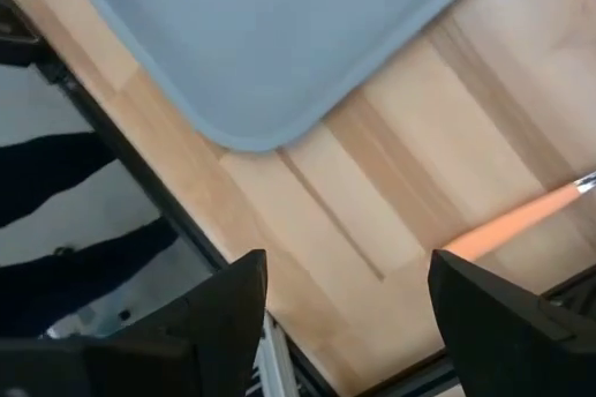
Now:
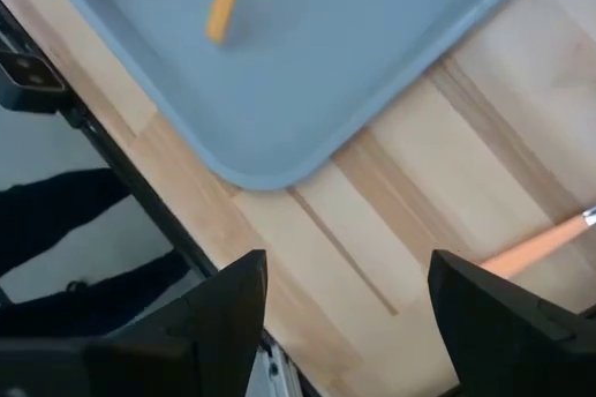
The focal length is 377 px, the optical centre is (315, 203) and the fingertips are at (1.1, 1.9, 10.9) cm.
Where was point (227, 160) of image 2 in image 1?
[214, 120]
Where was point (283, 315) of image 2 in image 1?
[272, 282]
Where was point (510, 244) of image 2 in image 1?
[502, 210]
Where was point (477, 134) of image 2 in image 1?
[473, 98]
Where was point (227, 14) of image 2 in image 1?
out of view
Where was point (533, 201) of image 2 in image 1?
[526, 167]
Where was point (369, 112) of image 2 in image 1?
[362, 73]
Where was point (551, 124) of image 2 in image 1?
[549, 88]
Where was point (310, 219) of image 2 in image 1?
[299, 182]
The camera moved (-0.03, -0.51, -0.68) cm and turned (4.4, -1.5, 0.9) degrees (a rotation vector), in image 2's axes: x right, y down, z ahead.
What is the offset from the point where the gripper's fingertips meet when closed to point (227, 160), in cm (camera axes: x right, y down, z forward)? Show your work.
Same point in image 1: (214, 120)
Lens distortion: small
Corrected for the turn = (214, 120) rotated by (-4.4, 1.5, -0.9) degrees = (225, 152)
Parallax in y = 152 − 160 = -8 px, too small to triangulate
Depth by eye ≈ 29.7 cm
Right of the camera = (x − centre x) × depth / focal length = (227 − 315) × 29.7 / 377 = -6.9 cm
Down from the camera = (y − centre y) × depth / focal length = (160 − 203) × 29.7 / 377 = -3.4 cm
From the fingertips = (right, down, depth) − fingertips = (-6.9, -3.4, 29.7) − (1.1, 1.9, 10.9) = (-8.0, -5.3, 18.8) cm
Between the fingers? no
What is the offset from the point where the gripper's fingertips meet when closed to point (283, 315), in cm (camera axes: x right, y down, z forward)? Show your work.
Same point in image 1: (272, 282)
Lens distortion: small
Corrected for the turn = (272, 282) rotated by (-4.4, 1.5, -0.9) degrees = (283, 313)
Parallax in y = 313 − 315 = -2 px, too small to triangulate
Depth by eye ≈ 32.3 cm
Right of the camera = (x − centre x) × depth / focal length = (283 − 315) × 32.3 / 377 = -2.7 cm
Down from the camera = (y − centre y) × depth / focal length = (315 − 203) × 32.3 / 377 = 9.6 cm
From the fingertips = (right, down, depth) − fingertips = (-2.7, 9.6, 32.3) − (1.1, 1.9, 10.9) = (-3.8, 7.7, 21.4) cm
Between the fingers? no
